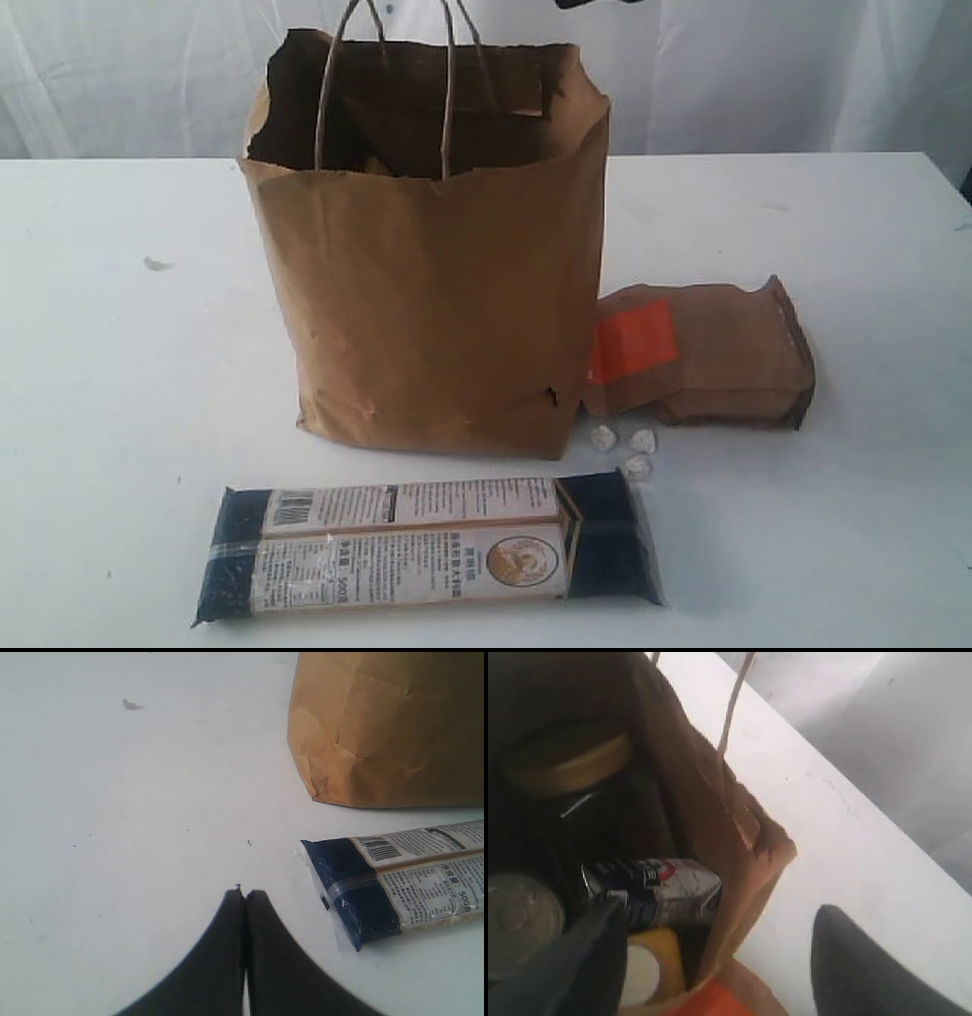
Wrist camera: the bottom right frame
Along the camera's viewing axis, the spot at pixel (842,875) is 54.4 cm out.
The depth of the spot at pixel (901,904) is 54.3 cm.
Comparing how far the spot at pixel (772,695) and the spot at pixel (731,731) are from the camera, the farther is the spot at pixel (772,695).
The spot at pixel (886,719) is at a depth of 62.0 cm.
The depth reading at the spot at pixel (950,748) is 58.5 cm.
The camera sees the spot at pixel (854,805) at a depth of 59.5 cm.
